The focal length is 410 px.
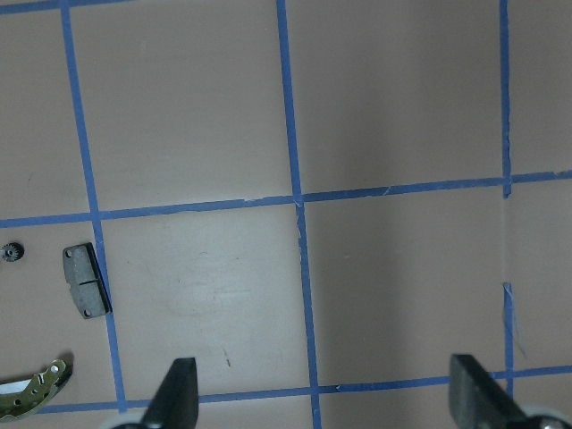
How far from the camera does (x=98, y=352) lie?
511 mm

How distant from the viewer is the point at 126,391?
51.8cm

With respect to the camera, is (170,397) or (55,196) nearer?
(170,397)

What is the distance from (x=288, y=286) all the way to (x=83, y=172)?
0.276 m

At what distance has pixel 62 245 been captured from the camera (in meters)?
0.495

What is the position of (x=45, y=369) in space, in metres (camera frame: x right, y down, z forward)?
(-0.303, 0.191, 0.515)

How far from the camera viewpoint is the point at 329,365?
51.1 cm

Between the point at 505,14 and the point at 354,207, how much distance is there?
27.0 centimetres

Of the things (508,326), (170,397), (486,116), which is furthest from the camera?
(508,326)

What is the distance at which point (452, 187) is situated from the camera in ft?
1.583

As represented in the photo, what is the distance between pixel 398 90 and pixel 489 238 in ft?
0.669

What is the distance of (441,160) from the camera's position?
18.86 inches

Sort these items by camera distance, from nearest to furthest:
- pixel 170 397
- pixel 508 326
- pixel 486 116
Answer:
pixel 170 397 → pixel 486 116 → pixel 508 326

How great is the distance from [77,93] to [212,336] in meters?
0.325

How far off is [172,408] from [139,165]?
1.342 feet

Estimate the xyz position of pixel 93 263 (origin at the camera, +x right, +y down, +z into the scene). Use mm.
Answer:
(-230, 56, 490)

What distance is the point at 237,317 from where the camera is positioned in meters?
0.505

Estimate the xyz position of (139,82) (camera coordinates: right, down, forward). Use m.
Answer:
(-0.169, -0.152, 0.471)

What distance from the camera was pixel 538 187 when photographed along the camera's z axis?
48.2 cm

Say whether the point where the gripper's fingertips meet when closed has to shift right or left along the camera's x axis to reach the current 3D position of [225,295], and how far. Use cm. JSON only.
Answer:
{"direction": "left", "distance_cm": 8.8}

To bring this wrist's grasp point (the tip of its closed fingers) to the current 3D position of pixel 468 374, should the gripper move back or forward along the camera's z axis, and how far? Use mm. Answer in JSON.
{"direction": "back", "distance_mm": 31}

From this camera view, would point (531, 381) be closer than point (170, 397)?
No

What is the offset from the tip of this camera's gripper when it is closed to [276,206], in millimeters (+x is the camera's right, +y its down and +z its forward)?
(-26, -69, 327)

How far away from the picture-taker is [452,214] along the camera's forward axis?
48.7cm

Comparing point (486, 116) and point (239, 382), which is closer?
point (486, 116)

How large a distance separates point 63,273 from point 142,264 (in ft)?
0.319

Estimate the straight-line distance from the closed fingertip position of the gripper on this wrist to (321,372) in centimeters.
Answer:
37.9
